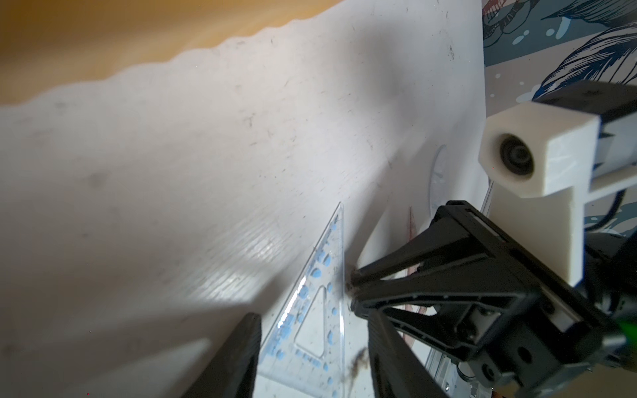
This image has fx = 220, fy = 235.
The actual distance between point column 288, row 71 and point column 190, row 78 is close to 4.3 cm.
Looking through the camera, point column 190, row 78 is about 7.5 cm away.
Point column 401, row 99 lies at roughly 18.4 cm from the camera.
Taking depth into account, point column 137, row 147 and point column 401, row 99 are 18.1 cm apart.
